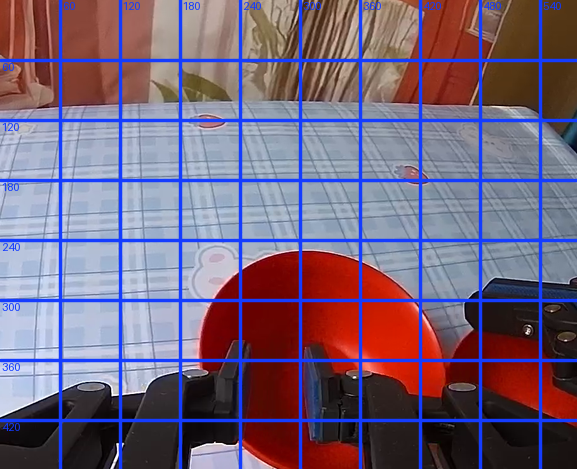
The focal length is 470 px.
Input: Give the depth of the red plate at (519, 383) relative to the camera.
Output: Approximately 0.260 metres
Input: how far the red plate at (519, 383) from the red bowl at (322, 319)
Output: Approximately 0.132 metres
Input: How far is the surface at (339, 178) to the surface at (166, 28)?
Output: Approximately 0.251 metres
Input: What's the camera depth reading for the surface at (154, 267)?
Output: Approximately 0.295 metres
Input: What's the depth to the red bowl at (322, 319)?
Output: Approximately 0.268 metres
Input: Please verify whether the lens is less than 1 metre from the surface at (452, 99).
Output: Yes
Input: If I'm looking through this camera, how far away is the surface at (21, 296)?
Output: Approximately 0.258 metres
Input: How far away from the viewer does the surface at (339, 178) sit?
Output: Approximately 0.393 metres
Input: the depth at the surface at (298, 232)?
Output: Approximately 0.342 metres
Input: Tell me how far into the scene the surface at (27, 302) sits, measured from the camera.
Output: Approximately 0.257 metres
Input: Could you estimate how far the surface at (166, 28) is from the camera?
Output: Approximately 0.459 metres
